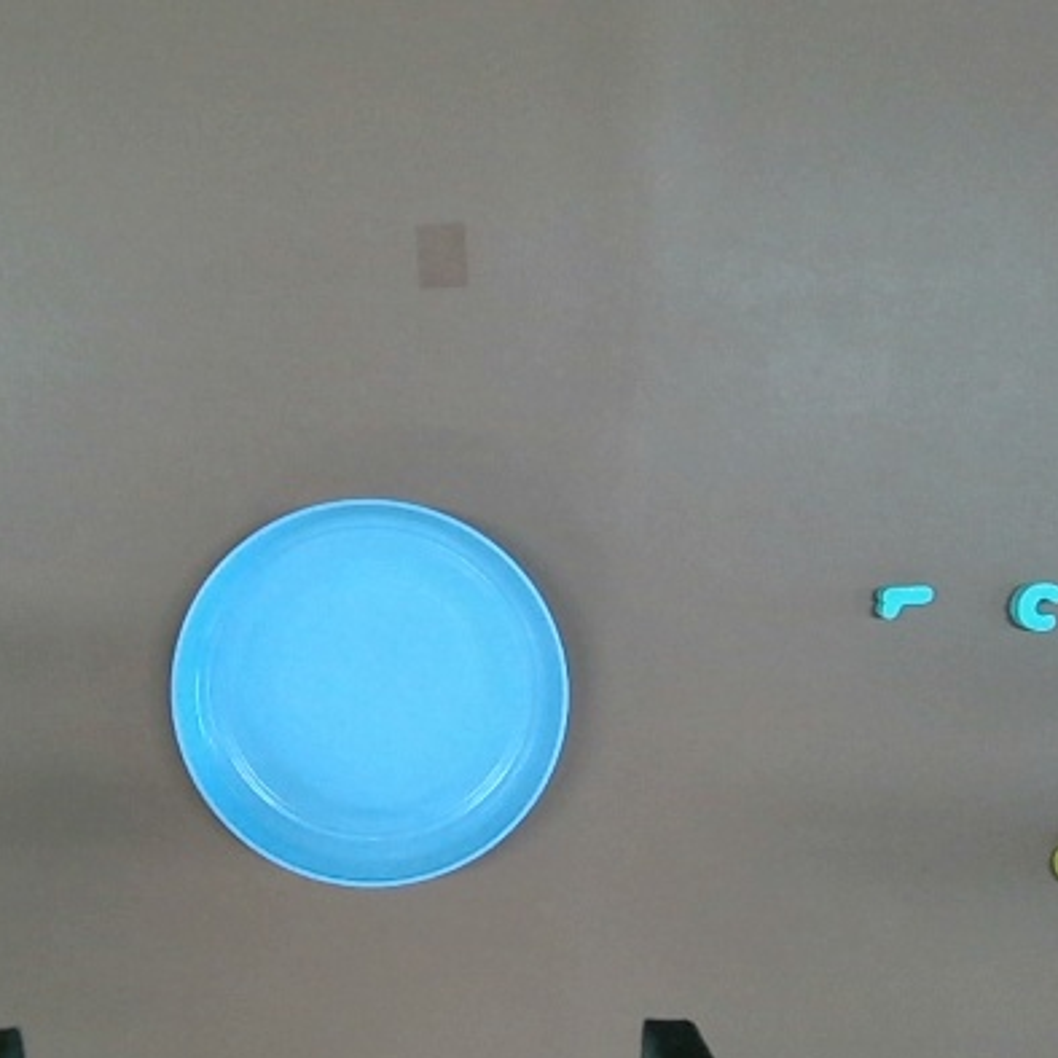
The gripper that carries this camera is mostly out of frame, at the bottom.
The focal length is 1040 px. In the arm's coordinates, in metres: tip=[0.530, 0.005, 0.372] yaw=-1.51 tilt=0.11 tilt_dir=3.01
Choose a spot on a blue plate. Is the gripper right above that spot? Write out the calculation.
Blue plate: pixel (371, 686)
Where the gripper would land: (400, 636)
Gap right in the picture ≈ -0.016 m
Gap up in the picture ≈ -0.026 m
Picture right, in the arm's axes = (cos(yaw), sin(yaw)) = (cos(-1.51), sin(-1.51)) = (0.061, -0.998)
Picture up, in the arm's axes = (-sin(yaw), cos(yaw)) = (0.998, 0.061)
Move = gap right · picture right + gap up · picture up = -0.016 · (0.061, -0.998) + (-0.026) · (0.998, 0.061) = (-0.027, 0.014) m
Target = tip + move = (0.530, 0.005) + (-0.027, 0.014) = (0.503, 0.019) m
Distance to move = √((-0.027)² + 0.014²) = 0.030 m
Lined up (within 0.02 m)? 0.030 ≥ 0.02, so no
